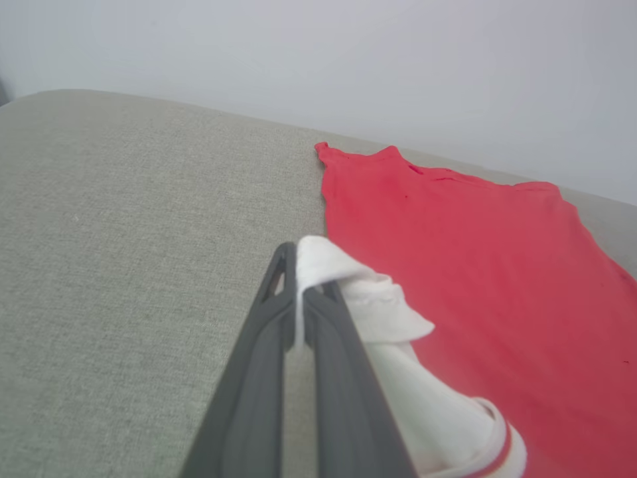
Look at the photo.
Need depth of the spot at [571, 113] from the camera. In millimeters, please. 606 mm
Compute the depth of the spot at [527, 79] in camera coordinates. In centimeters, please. 56.7 cm
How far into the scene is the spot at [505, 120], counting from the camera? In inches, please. 24.4 in
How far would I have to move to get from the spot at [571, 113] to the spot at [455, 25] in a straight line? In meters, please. 0.297 m
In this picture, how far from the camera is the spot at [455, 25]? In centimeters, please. 51.5 cm
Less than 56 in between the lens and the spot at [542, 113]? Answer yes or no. yes
